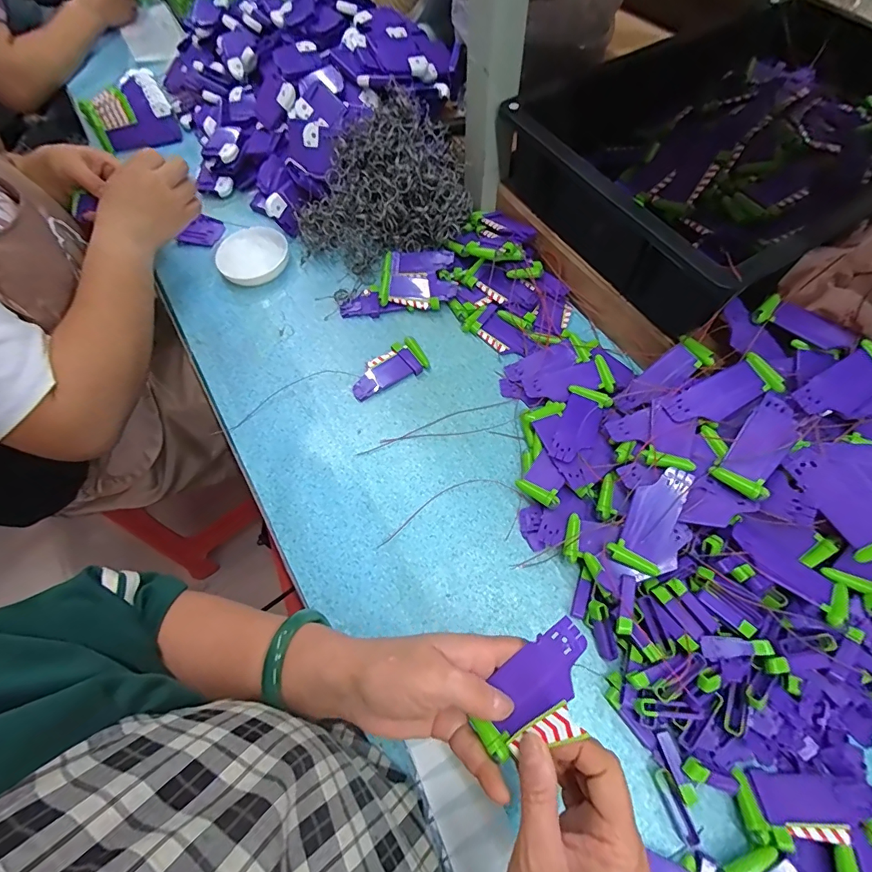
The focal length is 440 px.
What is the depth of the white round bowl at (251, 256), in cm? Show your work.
Edge pixels: (214, 256), (288, 256)
Real size ≈ 9.9 cm
Size in pixels = 288 - 214 = 74 px
Distance from the camera = focal length * real size / size in pixels = 440 * 9.9 / 74 = 58.9 cm
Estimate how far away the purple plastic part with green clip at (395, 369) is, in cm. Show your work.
Edge pixels: (352, 390), (424, 352)
Real size ≈ 9.2 cm
Size in pixels = sqrt((424 - 352)^2 + (390 - 352)^2) = 81 px
Distance from the camera = focal length * real size / size in pixels = 440 * 9.2 / 81 = 50.0 cm
